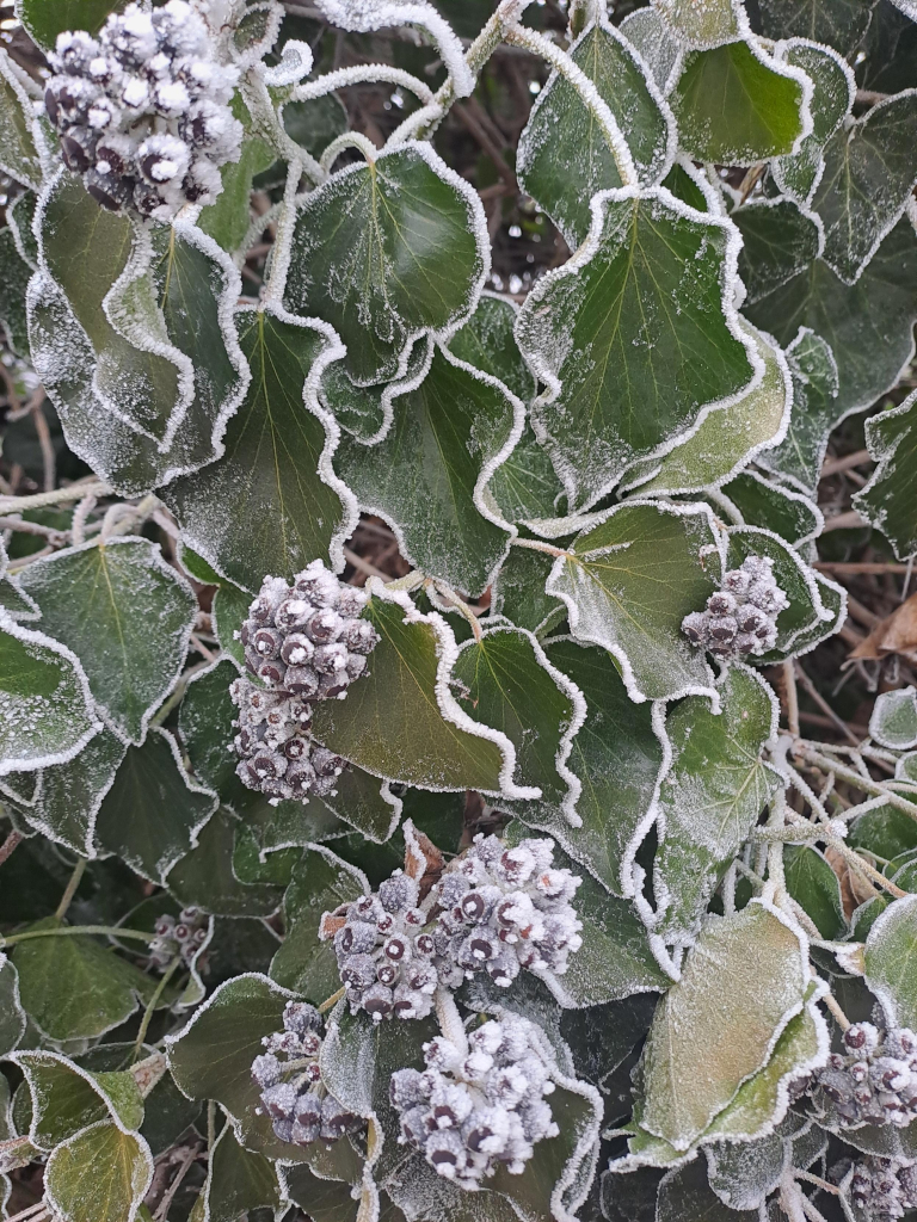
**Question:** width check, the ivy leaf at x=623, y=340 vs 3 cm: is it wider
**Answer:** yes

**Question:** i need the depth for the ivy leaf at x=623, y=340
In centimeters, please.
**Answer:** 28.1 cm

